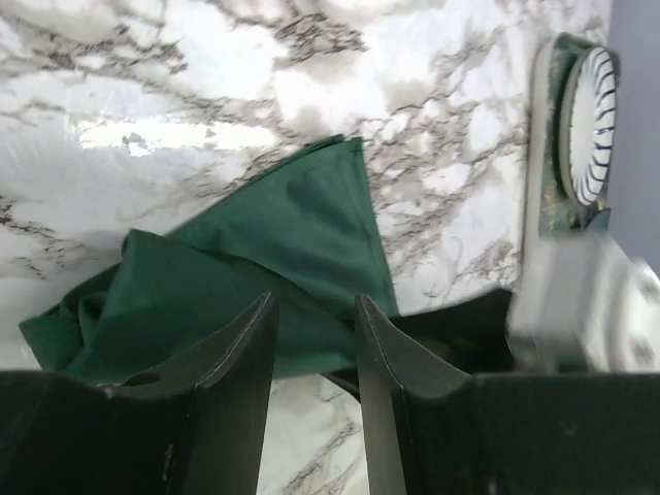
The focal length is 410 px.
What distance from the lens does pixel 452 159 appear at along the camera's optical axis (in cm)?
34.1

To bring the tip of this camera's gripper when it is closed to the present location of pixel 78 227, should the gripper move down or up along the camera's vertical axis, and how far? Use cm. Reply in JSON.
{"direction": "up", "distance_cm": 2.9}

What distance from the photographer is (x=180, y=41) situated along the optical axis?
0.569ft

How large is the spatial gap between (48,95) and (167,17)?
0.192 ft

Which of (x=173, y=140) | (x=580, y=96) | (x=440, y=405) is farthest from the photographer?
(x=580, y=96)

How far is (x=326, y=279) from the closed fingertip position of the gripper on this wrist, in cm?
10.3

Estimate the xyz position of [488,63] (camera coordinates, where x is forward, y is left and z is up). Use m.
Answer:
(0.360, -0.140, 0.170)

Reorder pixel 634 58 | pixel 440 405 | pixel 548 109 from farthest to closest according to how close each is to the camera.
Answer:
pixel 634 58
pixel 548 109
pixel 440 405

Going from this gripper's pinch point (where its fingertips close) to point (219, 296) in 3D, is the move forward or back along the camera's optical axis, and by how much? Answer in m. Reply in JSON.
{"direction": "forward", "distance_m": 0.044}

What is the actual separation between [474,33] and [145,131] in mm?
293

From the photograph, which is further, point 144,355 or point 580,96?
point 580,96

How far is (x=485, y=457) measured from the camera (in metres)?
0.032

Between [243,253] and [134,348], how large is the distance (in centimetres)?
6.8

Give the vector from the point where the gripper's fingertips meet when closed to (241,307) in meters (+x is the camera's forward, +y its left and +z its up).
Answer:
(0.053, 0.039, -0.009)

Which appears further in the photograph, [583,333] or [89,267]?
[89,267]

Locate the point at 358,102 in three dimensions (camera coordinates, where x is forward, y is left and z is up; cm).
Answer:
(25.4, -1.6, 9.4)

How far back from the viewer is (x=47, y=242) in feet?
0.495

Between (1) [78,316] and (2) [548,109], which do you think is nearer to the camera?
(1) [78,316]

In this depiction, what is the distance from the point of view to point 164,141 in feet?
0.575

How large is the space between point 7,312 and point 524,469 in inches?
6.94

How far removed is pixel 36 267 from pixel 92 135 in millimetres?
54

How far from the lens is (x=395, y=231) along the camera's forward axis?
30.2 centimetres

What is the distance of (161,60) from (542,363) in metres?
0.182

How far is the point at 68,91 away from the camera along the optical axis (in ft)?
0.486

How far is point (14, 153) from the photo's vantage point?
14.0cm

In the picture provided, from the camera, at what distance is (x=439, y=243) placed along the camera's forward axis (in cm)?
34.8

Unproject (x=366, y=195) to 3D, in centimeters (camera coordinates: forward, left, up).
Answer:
(27.0, -2.3, 3.8)
